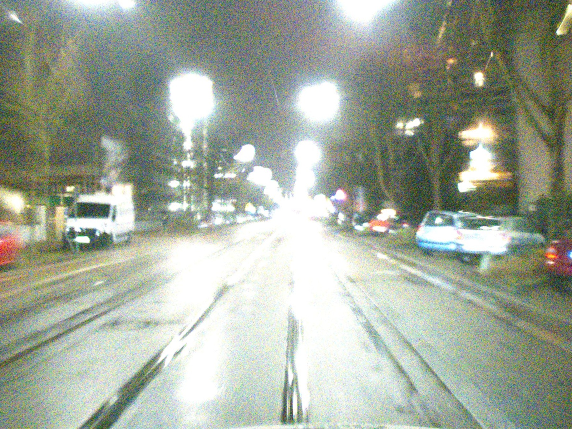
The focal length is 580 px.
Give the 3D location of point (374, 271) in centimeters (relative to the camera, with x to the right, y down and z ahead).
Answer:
(231, 142, 1495)

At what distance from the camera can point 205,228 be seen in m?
60.4

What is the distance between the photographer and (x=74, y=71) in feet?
68.9

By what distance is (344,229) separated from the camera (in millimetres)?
55335

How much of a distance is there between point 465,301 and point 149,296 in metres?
5.82

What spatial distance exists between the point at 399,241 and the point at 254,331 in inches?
725

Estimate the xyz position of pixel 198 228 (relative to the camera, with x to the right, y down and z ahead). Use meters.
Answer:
(-7.82, 1.18, 52.02)

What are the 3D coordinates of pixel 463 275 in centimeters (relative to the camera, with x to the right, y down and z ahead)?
(426, 138, 1366)

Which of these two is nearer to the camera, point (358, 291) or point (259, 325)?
point (259, 325)

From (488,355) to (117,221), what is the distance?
23.6 metres

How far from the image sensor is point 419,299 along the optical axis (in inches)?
403

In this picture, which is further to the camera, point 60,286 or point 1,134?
point 1,134

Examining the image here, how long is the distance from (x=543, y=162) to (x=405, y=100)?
11.7m

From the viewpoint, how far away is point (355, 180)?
5508 centimetres

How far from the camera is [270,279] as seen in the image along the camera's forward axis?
1309cm

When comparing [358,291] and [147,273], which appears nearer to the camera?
[358,291]

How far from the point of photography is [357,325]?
7.83 metres

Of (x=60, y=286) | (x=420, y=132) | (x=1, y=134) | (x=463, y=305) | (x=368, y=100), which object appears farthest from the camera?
(x=1, y=134)

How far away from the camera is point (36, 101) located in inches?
825

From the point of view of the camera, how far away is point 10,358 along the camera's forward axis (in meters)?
6.40

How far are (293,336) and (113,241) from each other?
2040cm

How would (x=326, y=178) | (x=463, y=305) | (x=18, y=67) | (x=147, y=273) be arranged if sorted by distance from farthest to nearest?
(x=326, y=178), (x=18, y=67), (x=147, y=273), (x=463, y=305)

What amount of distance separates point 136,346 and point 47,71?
16.6 metres
